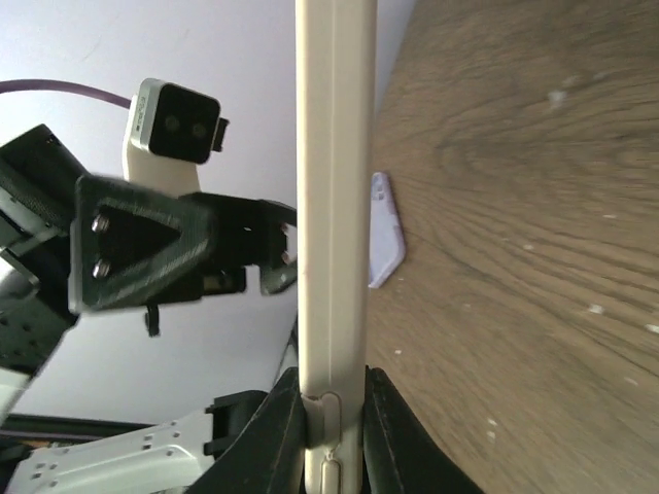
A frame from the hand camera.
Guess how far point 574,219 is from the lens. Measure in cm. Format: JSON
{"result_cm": 26.4}
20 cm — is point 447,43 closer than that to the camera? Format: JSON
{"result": false}
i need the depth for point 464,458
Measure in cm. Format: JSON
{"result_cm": 30.1}
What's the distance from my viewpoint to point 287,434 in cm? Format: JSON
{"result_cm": 6.2}
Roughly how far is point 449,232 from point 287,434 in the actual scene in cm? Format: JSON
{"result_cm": 34.8}
